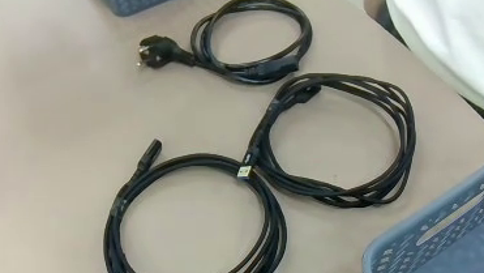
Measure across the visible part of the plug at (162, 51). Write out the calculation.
True span ≈ 5.5 cm
Edges: (138, 53), (184, 50)
Span in the image = √((184 - 138)² + (53 - 50)²) = 46 px
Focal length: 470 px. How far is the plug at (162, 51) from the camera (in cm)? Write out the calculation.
Distance = focal length · true span / span in the image = 470 · 5.5 / 46 = 56.2 cm
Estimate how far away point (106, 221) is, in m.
0.439
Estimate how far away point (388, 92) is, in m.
0.485
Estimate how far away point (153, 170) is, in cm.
46.6
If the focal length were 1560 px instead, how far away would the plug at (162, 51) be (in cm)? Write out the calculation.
Distance = focal length · true span / span in the image = 1560 · 5.5 / 46 = 186.5 cm
